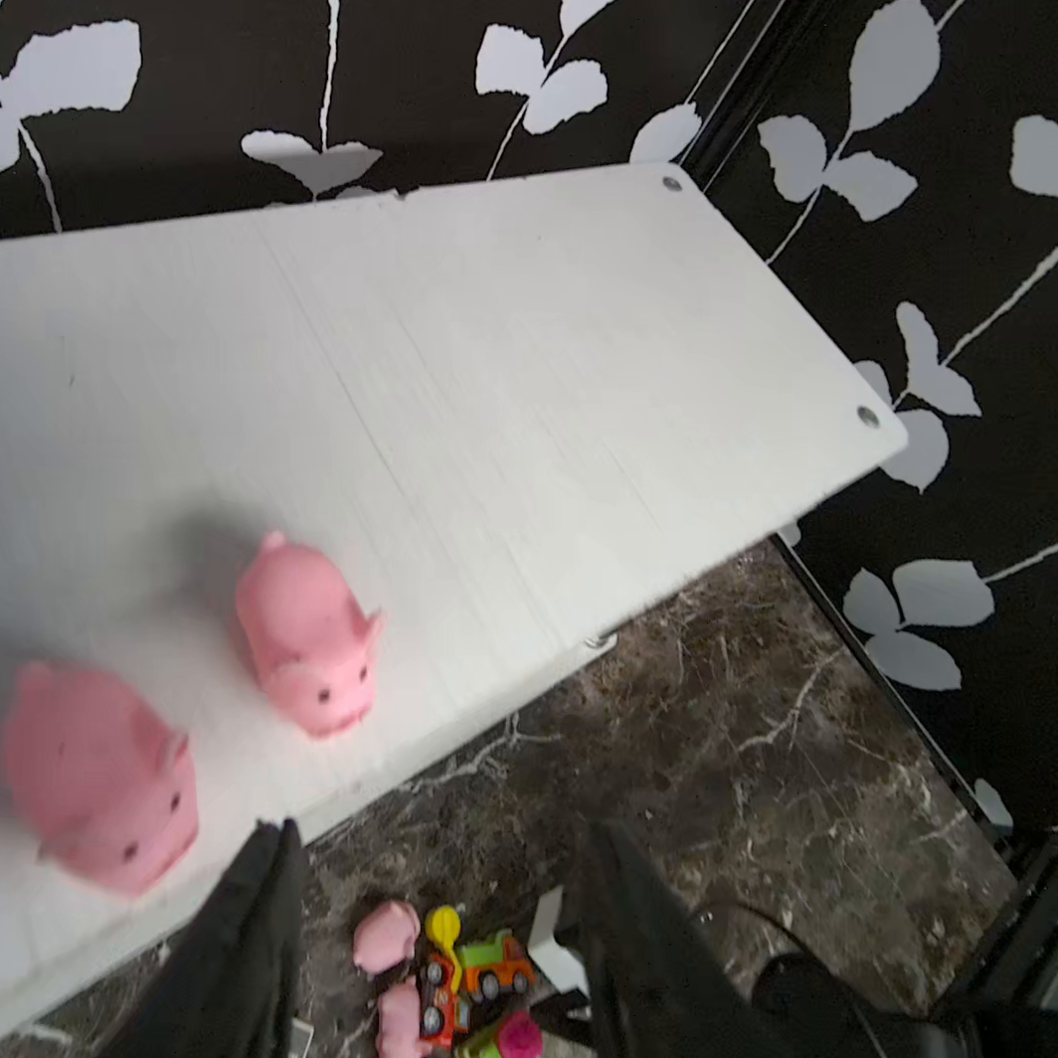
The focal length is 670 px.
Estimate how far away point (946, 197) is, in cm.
60.3
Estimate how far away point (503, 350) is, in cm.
27.3
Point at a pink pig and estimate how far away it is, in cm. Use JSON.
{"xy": [96, 767], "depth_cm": 13.7}
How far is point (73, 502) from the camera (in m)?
0.189
